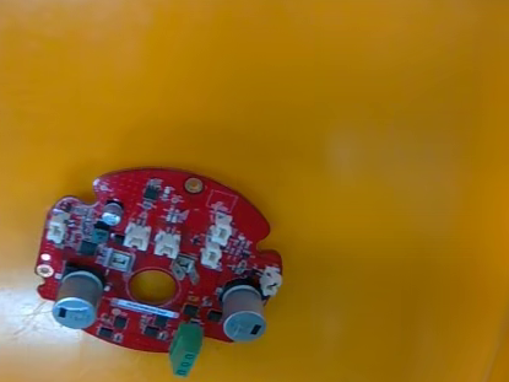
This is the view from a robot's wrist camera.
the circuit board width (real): 9 centimeters
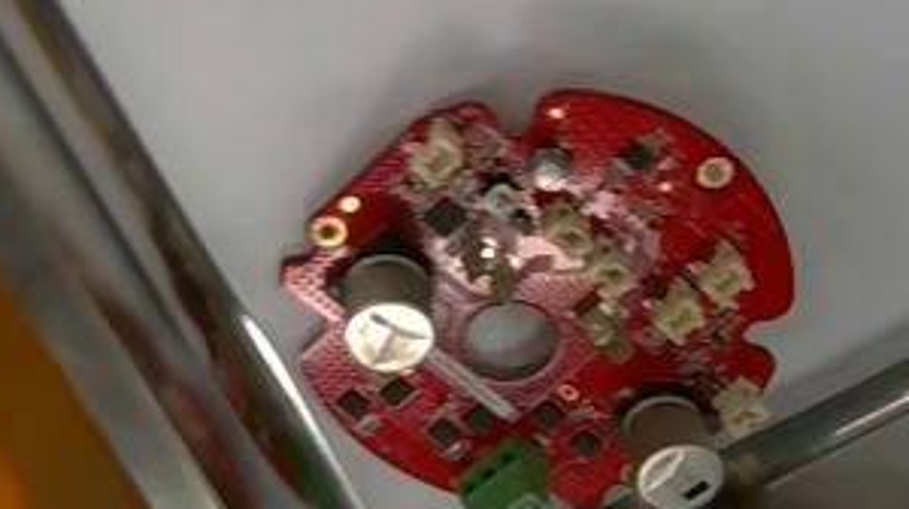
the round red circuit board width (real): 9 centimeters
